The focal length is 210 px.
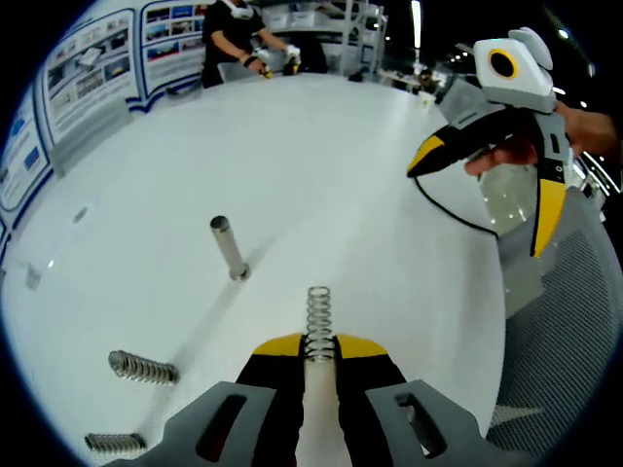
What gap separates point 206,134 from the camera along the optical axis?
1.043 ft

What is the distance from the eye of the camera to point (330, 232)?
7.22 inches

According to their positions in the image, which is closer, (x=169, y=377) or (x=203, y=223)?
(x=169, y=377)

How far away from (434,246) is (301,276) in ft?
0.439

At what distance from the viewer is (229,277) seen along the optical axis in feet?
0.483

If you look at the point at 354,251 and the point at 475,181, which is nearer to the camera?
the point at 354,251

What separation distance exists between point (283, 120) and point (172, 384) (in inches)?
17.25

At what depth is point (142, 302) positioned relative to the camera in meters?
0.121

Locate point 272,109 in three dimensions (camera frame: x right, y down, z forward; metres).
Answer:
(-0.103, -0.308, 0.419)

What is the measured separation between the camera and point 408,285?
15.3 cm

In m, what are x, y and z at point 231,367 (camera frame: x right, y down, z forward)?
(-0.054, 0.083, 0.105)

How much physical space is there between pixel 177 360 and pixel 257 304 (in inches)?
2.97

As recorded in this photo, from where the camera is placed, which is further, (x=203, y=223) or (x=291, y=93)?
(x=291, y=93)

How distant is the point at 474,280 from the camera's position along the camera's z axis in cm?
15.7

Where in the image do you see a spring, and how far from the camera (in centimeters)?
(318, 315), 12.8 centimeters

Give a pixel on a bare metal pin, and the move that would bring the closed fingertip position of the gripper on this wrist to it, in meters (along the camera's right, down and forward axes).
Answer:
(229, 248), offset (-0.056, -0.052, 0.003)

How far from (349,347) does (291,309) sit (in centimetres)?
6.0

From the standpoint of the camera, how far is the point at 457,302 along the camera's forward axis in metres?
0.143

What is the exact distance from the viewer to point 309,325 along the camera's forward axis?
122 mm
